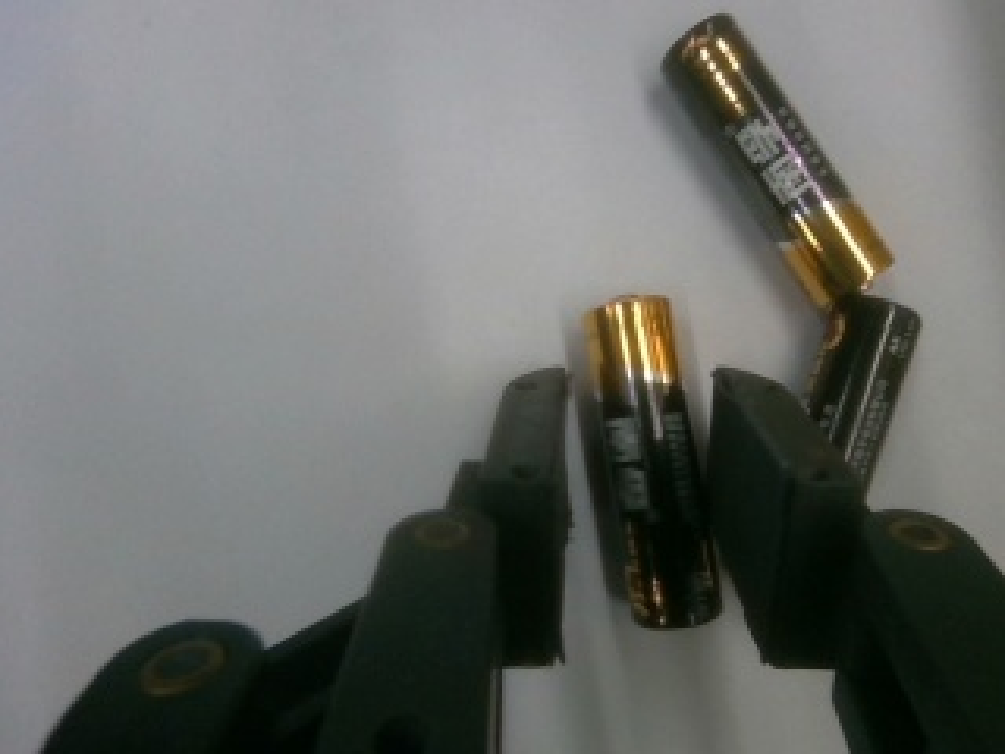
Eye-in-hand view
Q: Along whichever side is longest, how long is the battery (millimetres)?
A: 50 millimeters.
